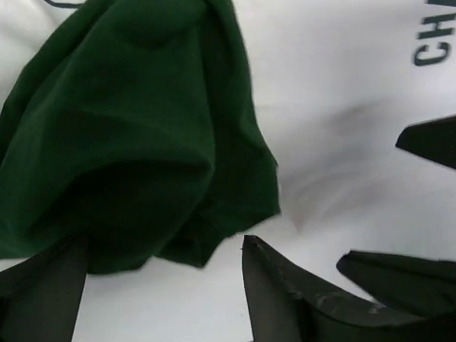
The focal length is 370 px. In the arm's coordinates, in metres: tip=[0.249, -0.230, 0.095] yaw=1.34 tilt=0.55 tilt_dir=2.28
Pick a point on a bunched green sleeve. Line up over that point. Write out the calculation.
Bunched green sleeve: at (137, 131)
Going straight down, the gripper lands at: (160, 238)
Gap right in the picture ≈ -0.008 m
Gap up in the picture ≈ 0.045 m
Picture right, in the arm's axes = (cos(yaw), sin(yaw)) = (cos(1.34), sin(1.34)) = (0.229, 0.973)
Picture up, in the arm's axes = (-sin(yaw), cos(yaw)) = (-0.973, 0.229)
Move = gap right * picture right + gap up * picture up = -0.008 * (0.229, 0.973) + 0.045 * (-0.973, 0.229) = (-0.046, 0.003) m
New position = tip + move = (0.249, -0.230) + (-0.046, 0.003) = (0.203, -0.227) m
Length of the move = sqrt((-0.046)^2 + 0.003^2) = 0.046 m
Already lined up (within 0.02 m)? 0.046 >= 0.02, so no
